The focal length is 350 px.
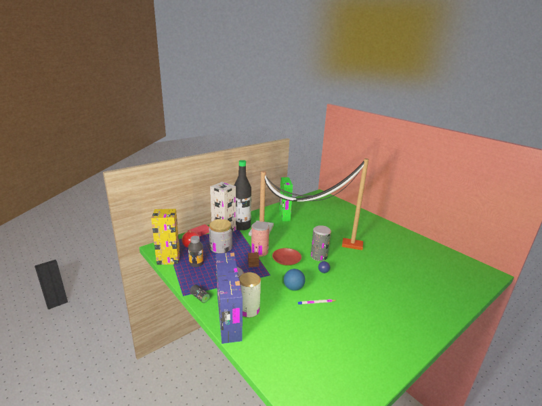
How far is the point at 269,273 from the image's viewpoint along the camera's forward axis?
4.070ft

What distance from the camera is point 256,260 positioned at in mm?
1263

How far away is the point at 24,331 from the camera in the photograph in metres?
2.089

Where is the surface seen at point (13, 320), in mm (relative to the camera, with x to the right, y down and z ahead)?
(-1589, 726, 2163)

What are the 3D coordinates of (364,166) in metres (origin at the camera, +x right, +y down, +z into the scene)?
(0.342, -0.135, 1.277)

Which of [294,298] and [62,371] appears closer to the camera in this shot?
[294,298]

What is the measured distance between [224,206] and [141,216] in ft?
1.620

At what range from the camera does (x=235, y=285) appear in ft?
3.061

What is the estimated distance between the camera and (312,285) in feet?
3.903

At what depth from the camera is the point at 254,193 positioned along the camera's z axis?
2.054 m

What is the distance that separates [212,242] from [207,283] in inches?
7.43

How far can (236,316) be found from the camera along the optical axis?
0.919 metres

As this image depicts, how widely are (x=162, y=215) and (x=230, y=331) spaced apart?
0.478 m

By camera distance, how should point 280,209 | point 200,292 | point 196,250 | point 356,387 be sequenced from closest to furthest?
point 356,387 → point 200,292 → point 196,250 → point 280,209

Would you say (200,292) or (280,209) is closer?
(200,292)

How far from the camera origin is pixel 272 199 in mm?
2165

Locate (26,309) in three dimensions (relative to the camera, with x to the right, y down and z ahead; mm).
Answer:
(-1570, 686, 2249)

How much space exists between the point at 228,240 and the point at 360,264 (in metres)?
0.505

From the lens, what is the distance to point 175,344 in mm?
2043

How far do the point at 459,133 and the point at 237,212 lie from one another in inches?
35.88

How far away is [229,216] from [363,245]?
56.3cm

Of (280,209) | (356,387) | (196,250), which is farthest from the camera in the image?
(280,209)

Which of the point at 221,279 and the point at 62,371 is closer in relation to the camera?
the point at 221,279
